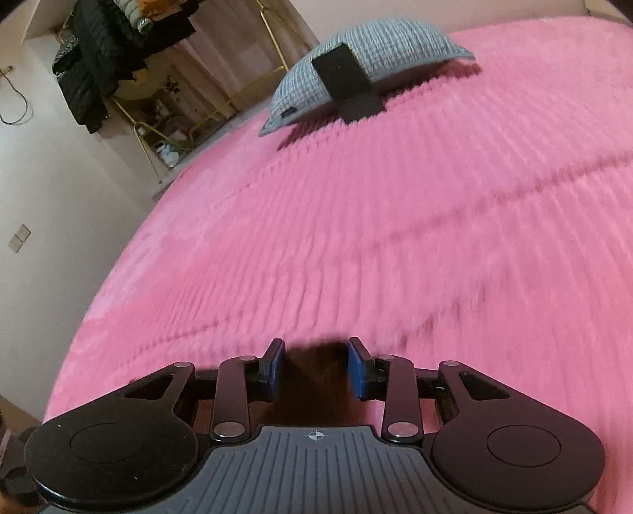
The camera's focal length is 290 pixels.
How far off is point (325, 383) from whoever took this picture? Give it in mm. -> 178 mm, roughly.
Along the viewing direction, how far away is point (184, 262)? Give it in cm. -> About 46.1 cm from the camera.
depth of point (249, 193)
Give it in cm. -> Estimated at 48.8 cm.
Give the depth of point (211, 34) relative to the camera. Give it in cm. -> Around 145.6 cm.
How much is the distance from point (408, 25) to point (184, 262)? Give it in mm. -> Just about 590 mm.
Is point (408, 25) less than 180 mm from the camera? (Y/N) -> N.
